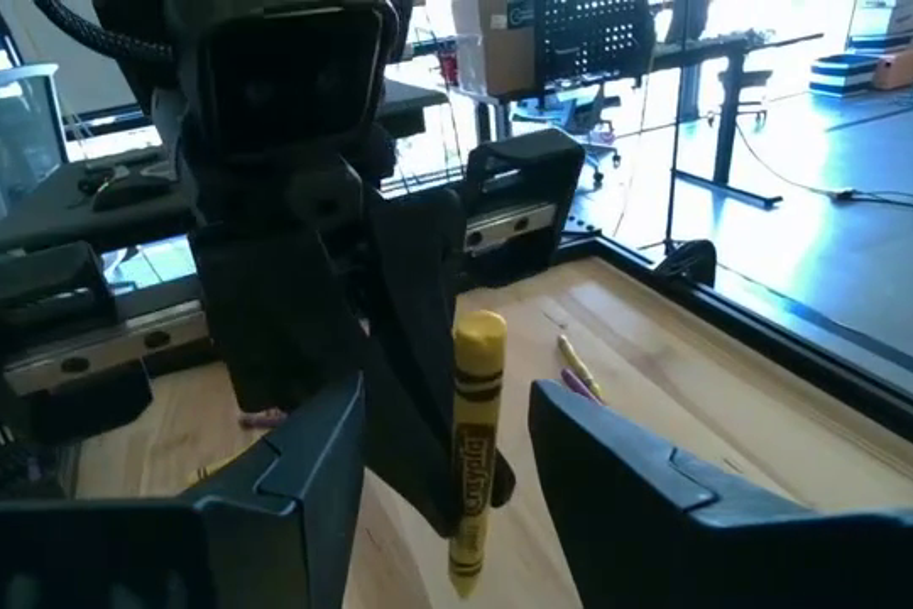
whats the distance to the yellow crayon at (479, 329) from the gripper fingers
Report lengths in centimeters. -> 2.3 cm
